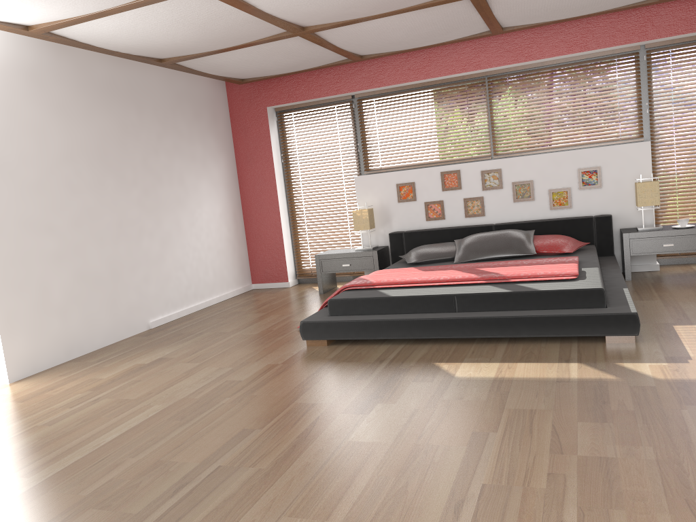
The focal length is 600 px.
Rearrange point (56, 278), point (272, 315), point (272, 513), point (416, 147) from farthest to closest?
point (416, 147) → point (272, 315) → point (56, 278) → point (272, 513)

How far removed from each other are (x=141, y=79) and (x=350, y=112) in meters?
2.23

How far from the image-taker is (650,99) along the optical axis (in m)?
5.72

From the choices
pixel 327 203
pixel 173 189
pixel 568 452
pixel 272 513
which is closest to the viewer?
pixel 272 513

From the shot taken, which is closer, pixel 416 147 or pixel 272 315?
pixel 272 315

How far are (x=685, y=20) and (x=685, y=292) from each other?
2.51 metres

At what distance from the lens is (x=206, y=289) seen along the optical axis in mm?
6442

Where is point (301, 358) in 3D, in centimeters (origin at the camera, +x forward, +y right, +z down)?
(401, -31, 65)

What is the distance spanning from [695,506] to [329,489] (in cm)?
120

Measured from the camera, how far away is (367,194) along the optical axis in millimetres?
6530

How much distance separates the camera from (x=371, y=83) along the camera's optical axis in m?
6.43

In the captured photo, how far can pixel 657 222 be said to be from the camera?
5828mm

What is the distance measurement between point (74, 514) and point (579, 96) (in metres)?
5.54

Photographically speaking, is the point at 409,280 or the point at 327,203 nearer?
the point at 409,280

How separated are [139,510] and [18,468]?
89cm

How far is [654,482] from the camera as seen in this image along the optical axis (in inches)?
79.4

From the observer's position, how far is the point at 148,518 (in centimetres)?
215

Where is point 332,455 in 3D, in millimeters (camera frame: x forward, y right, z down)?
(2493, -63, 806)

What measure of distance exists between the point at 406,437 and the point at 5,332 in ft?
10.2

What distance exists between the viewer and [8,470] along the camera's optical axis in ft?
8.90

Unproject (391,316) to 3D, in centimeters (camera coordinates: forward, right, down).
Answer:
(411, 29, 38)

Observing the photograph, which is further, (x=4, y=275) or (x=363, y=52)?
(x=363, y=52)

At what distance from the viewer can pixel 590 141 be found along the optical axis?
5.98m
